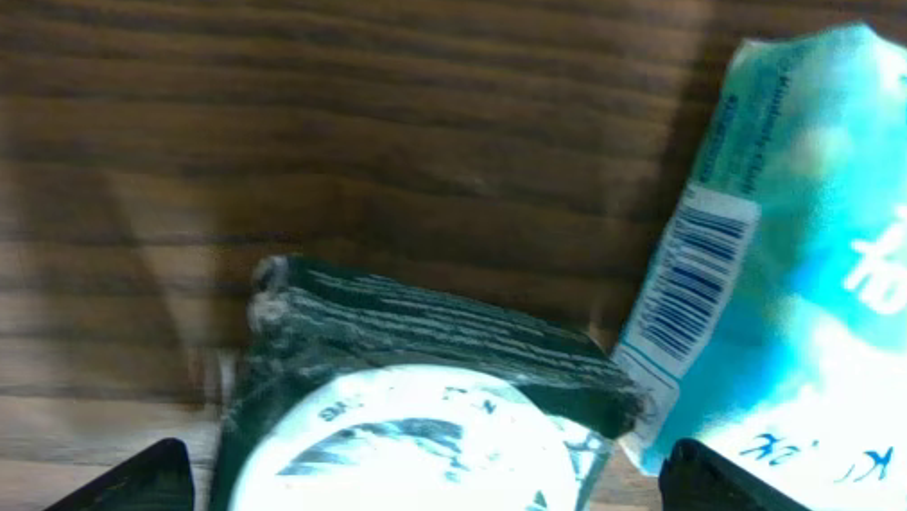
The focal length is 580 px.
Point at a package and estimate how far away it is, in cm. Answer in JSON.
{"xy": [431, 409], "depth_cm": 8.6}
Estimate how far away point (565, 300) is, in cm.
11.3
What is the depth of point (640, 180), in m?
0.107
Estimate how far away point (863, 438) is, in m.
0.092
